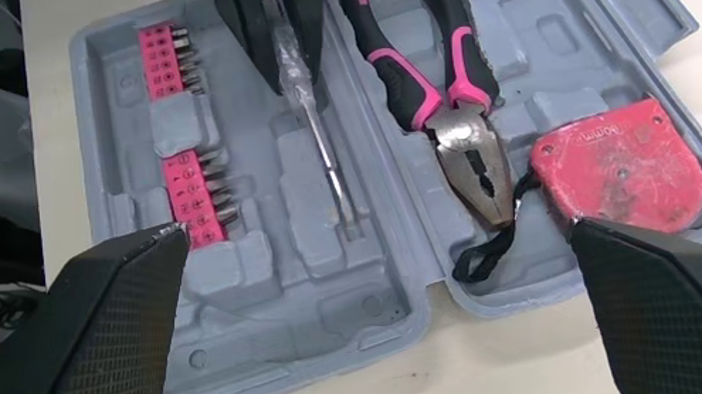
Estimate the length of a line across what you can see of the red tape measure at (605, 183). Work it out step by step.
True size: about 5.6 cm
Edge pixels: (553, 200), (695, 154)
Apparent size = sqrt((695 - 553)^2 + (200 - 154)^2) = 149 px
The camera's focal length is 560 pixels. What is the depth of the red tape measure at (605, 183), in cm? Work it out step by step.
Distance from the camera = focal length * true size / apparent size = 560 * 5.6 / 149 = 21.0 cm
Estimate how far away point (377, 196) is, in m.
0.224
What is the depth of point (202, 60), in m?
0.280
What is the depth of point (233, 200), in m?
0.241
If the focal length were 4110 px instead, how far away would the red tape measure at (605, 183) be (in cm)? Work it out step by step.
Distance from the camera = focal length * true size / apparent size = 4110 * 5.6 / 149 = 154.5 cm
